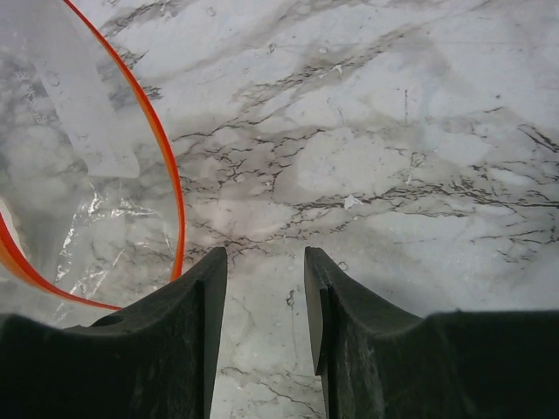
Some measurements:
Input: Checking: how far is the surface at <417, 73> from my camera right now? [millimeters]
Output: 200 mm.
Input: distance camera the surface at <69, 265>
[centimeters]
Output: Looks like 28.4 cm.
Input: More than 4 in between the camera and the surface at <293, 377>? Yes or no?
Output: Yes.
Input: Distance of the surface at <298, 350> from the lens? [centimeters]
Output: It's about 19.1 cm away.
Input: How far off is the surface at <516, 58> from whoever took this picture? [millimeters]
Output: Around 180 mm.
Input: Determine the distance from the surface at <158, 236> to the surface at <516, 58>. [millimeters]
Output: Around 247 mm, point to point.
